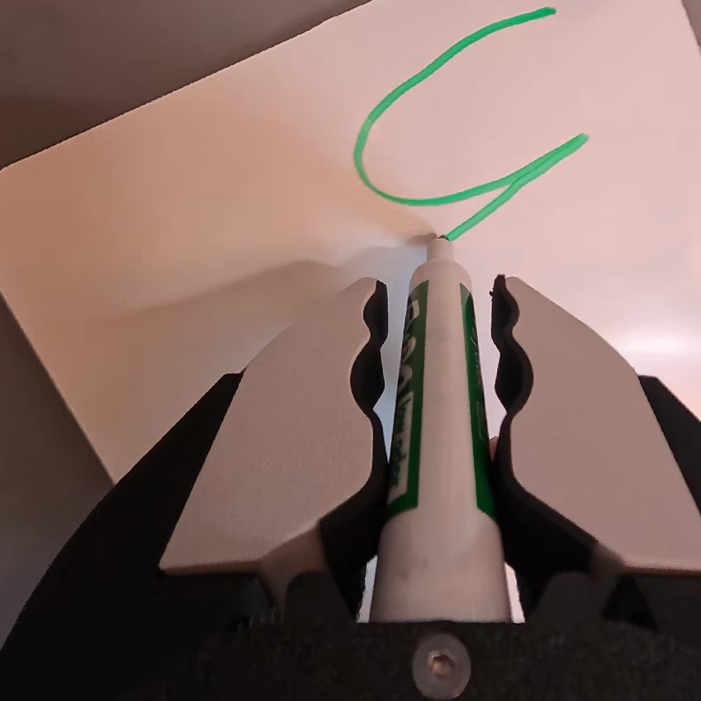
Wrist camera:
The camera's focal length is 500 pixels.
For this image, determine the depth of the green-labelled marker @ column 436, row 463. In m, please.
about 0.075 metres
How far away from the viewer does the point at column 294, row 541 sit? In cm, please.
about 6.9 centimetres
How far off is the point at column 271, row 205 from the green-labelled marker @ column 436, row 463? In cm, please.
about 11.2 centimetres
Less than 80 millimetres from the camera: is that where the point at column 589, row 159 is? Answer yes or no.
no
